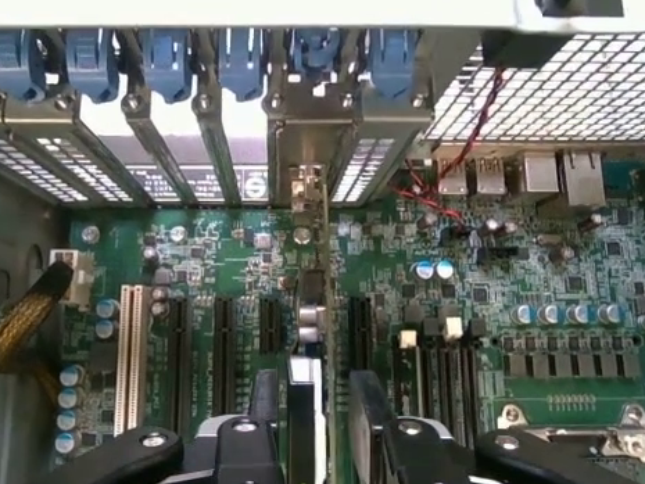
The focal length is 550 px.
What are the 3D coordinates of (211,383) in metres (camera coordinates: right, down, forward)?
(-0.050, 0.063, 0.244)

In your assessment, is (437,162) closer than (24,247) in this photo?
No

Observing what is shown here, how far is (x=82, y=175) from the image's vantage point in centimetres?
20.1

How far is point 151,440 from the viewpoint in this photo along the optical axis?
99 mm

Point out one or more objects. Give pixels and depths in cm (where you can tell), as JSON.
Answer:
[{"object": "motherboard", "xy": [498, 283], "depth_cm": 26.5}, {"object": "gpu", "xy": [304, 340]}]

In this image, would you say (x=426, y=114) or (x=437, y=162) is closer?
(x=426, y=114)

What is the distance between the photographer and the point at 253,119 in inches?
6.51

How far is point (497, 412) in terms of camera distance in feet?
0.834

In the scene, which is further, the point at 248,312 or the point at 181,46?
the point at 248,312

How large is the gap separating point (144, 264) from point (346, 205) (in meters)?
0.099

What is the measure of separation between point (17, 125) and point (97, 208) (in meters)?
0.107

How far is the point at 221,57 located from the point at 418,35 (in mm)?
53

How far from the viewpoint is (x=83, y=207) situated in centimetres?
25.1

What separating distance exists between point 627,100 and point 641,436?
151 mm

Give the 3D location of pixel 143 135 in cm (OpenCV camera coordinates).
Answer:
(-5.6, -3.3, 16.5)

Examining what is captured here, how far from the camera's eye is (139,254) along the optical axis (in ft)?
0.825

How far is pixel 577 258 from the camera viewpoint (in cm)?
27.0

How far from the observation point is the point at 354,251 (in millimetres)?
262
